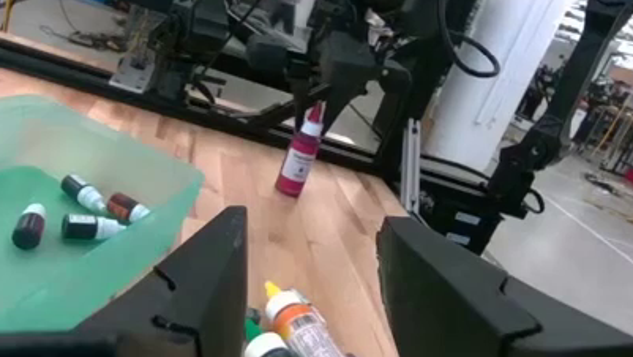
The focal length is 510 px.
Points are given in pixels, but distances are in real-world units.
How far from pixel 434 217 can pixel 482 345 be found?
75.7 centimetres

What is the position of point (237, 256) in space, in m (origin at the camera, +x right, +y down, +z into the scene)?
(-0.013, 0.013, 0.083)

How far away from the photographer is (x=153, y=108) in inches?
25.47

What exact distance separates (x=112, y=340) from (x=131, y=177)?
39.6 centimetres

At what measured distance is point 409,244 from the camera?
9.2 cm

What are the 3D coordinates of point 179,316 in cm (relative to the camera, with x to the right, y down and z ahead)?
(-1.7, 1.7, 6.1)

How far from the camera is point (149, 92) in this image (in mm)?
658

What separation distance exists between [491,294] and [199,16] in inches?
22.74

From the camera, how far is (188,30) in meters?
0.592

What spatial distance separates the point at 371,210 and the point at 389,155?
196mm

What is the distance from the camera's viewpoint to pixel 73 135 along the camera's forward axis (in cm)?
40.5

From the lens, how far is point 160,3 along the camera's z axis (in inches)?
28.05

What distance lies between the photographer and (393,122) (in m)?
0.748

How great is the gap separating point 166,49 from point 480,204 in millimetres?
518

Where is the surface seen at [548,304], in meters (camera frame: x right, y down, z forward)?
(0.031, 0.017, 0.072)

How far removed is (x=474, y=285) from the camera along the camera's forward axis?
7.6 cm

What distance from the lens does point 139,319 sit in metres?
0.060
